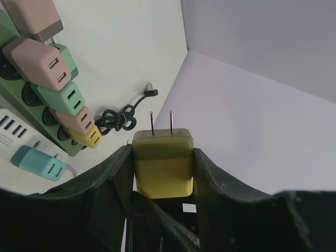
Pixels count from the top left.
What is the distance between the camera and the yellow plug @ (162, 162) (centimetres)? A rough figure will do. around 13 cm
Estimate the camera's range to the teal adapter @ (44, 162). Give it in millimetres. around 240 mm
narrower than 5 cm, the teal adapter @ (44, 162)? yes
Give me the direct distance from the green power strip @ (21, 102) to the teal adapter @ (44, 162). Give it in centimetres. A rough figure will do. around 7 cm
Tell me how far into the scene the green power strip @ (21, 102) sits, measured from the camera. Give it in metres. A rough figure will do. around 0.23 m
